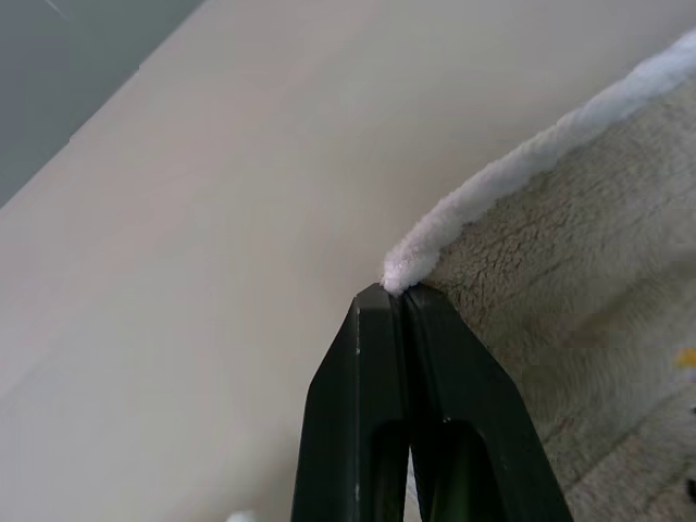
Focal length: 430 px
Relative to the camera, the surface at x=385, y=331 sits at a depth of 7.1 cm.
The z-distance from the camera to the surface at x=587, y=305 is 9.4 cm.
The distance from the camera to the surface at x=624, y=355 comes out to 9.4 cm.
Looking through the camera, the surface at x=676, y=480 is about 8.9 cm away.
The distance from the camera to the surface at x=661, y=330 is 9.4 cm.
